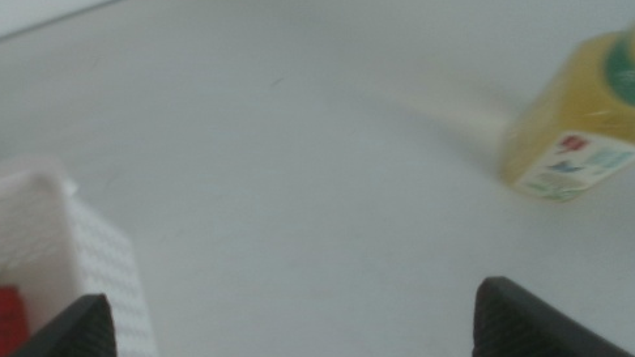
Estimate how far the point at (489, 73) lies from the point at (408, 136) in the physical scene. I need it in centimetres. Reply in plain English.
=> The estimated distance from the point at (489, 73) to the point at (408, 136) is 7.8 centimeters.
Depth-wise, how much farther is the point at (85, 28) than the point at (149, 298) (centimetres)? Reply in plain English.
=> The point at (85, 28) is more remote from the camera than the point at (149, 298) by 7.0 centimeters.
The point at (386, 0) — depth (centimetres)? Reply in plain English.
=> The point at (386, 0) is at a depth of 48.0 centimeters.
